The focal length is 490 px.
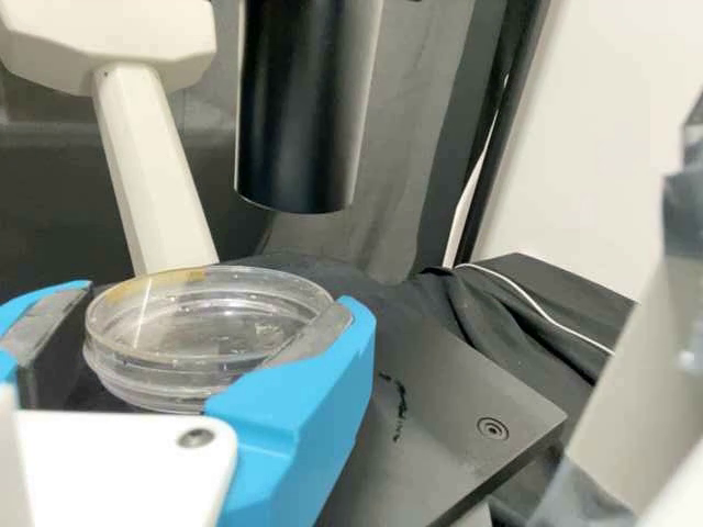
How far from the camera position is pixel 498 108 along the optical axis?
859mm

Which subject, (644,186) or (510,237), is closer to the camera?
(644,186)

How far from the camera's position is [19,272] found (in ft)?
1.693

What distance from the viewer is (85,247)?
54.2 centimetres

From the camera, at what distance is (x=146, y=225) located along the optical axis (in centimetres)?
28.5

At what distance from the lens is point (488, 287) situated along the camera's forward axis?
2.544ft

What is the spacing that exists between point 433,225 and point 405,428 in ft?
2.547

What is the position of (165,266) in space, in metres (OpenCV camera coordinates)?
(-0.105, 0.002, 0.281)

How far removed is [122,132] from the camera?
289mm

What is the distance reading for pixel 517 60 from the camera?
0.800 m

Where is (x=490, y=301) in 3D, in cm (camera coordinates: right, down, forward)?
(20.3, 5.6, 72.4)

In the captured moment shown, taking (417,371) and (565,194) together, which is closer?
(417,371)

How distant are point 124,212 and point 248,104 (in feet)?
0.561

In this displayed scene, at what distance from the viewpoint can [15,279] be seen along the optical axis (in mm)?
517

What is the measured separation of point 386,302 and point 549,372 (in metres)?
0.410

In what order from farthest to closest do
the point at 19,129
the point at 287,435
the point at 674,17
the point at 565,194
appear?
the point at 565,194 → the point at 674,17 → the point at 19,129 → the point at 287,435

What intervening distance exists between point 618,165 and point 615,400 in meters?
0.773

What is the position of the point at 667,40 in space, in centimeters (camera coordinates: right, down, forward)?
(42.7, -30.1, 66.8)

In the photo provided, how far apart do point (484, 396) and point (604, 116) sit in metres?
0.680

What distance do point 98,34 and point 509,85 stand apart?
69.3 cm

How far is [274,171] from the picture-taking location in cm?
15.9

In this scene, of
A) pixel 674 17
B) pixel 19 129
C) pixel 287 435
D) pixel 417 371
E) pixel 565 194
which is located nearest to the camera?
pixel 287 435
